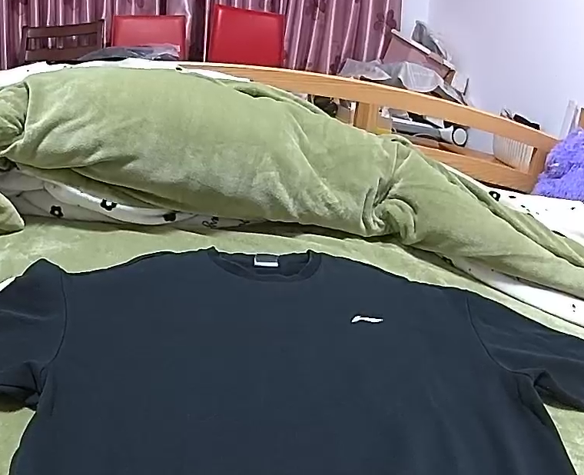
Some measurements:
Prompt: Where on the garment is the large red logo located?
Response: The logo on the garment is small and white rather than large and red, and it is on the chest.

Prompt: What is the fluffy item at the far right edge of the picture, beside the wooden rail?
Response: A purple plush item

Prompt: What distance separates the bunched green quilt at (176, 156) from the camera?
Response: 72.4 centimeters

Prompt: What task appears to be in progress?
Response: A dark top has been laid flat on a bed, apparently to be folded.

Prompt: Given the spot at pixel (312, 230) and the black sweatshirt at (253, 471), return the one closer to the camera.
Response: the black sweatshirt at (253, 471)

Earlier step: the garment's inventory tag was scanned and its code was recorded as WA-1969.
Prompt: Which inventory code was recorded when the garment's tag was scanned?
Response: WA-1969

